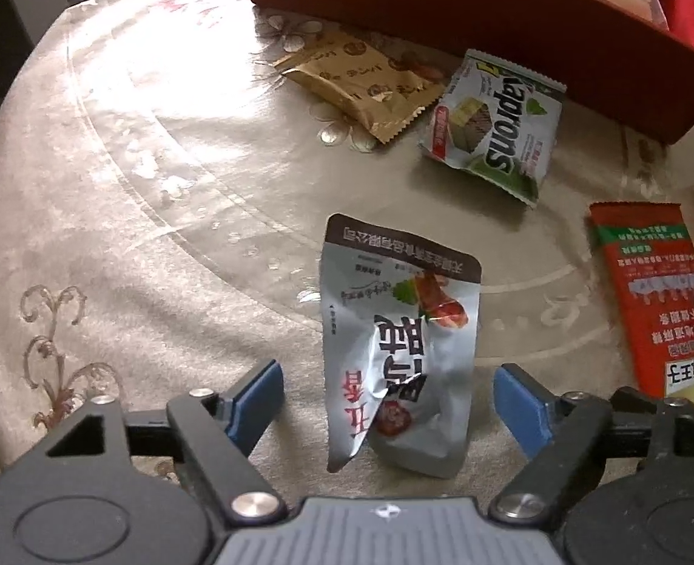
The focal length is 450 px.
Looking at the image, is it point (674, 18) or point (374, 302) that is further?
point (674, 18)

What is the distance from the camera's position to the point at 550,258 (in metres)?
0.182

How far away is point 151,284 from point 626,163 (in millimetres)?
242

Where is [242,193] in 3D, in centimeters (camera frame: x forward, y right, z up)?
(19.1, -4.6, 3.8)

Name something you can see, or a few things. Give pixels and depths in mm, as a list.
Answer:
- red box (474, 1): 191 mm
- crumpled silver pouch (402, 342): 151 mm
- brown sachet (366, 81): 205 mm
- green-and-white wafer pack (495, 130): 187 mm

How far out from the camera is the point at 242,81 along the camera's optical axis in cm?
21.8

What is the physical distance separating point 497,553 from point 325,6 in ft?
0.883

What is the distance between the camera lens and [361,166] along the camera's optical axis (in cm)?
19.8

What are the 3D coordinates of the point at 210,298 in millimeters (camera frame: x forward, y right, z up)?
(173, -54, -7)

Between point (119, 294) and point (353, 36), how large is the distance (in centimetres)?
18.7

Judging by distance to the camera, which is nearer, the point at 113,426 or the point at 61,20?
the point at 113,426

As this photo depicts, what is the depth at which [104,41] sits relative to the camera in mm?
235

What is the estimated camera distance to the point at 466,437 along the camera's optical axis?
14.8cm

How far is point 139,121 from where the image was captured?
0.681 feet

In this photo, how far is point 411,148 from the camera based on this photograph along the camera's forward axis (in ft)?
0.664

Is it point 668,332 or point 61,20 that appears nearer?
point 668,332

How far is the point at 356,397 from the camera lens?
0.463ft
